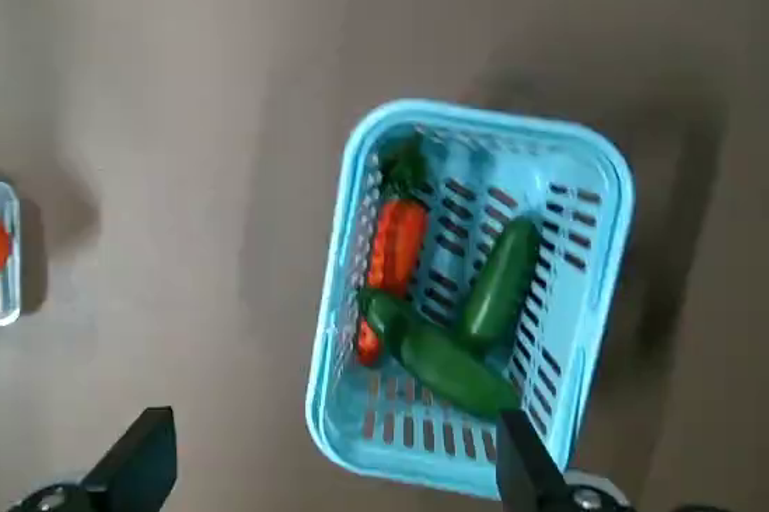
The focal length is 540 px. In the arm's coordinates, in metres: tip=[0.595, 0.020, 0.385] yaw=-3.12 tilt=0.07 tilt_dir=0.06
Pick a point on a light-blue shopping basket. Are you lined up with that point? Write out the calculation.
Light-blue shopping basket: pixel (339, 290)
Going straight down, the gripper lands at: (386, 238)
Offset right in the image ≈ -0.031 m
Offset up in the image ≈ -0.023 m
Image right, in the arm's axes = (cos(yaw), sin(yaw)) = (cos(-3.12), sin(-3.12)) = (-1.000, -0.022)
Image up, in the arm's axes = (-sin(yaw), cos(yaw)) = (0.022, -1.000)
Move = offset right × image right + offset up × image up = -0.031 × (-1.000, -0.022) + (-0.023) × (0.022, -1.000) = (0.030, 0.024) m
Target = tip + move = (0.595, 0.020) + (0.030, 0.024) = (0.625, 0.044) m
Distance to move = √(0.030² + 0.024²) = 0.038 m
Lined up (within 0.02 m)? 0.038 ≥ 0.02, so no
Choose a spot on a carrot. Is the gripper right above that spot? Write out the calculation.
Carrot: pixel (394, 252)
Going straight down, the gripper lands at: (386, 238)
Offset right in the image ≈ 0.008 m
Offset up in the image ≈ -0.013 m
Image right, in the arm's axes = (cos(yaw), sin(yaw)) = (cos(-3.12), sin(-3.12)) = (-1.000, -0.022)
Image up, in the arm's axes = (-sin(yaw), cos(yaw)) = (0.022, -1.000)
Move = offset right × image right + offset up × image up = 0.008 × (-1.000, -0.022) + (-0.013) × (0.022, -1.000) = (-0.008, 0.013) m
Target = tip + move = (0.595, 0.020) + (-0.008, 0.013) = (0.587, 0.033) m
Distance to move = √((-0.008)² + 0.013²) = 0.015 m
Lined up (within 0.02 m)? 0.015 < 0.02, so yes
